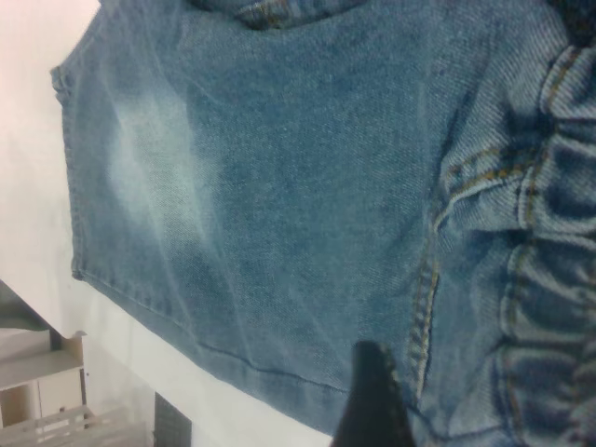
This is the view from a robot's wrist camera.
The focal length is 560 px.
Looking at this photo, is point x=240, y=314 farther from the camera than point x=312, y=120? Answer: Yep.
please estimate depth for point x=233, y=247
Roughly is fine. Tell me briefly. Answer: The camera sees point x=233, y=247 at a depth of 12 in.
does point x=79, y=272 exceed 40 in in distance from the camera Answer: Nope.
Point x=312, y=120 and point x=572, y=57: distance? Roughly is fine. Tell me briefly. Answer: The distance of point x=312, y=120 from point x=572, y=57 is about 4 in.
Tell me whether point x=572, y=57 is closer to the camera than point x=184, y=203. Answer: Yep.
